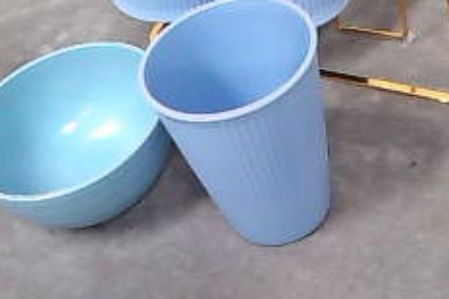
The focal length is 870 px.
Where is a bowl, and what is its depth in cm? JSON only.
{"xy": [66, 143], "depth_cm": 52.1}
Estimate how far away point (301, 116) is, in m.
0.383
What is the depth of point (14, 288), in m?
0.477
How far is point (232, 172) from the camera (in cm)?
39.6
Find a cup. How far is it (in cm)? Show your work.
Position in the image: (230, 72)
Edges: (167, 128), (322, 114)
Apparent size = sqrt((322 - 167)**2 + (128 - 114)**2) = 156 px
Real size ~ 7.1 cm
Distance from the camera = focal length * real size / apparent size = 870 * 7.1 / 156 = 39.6 cm
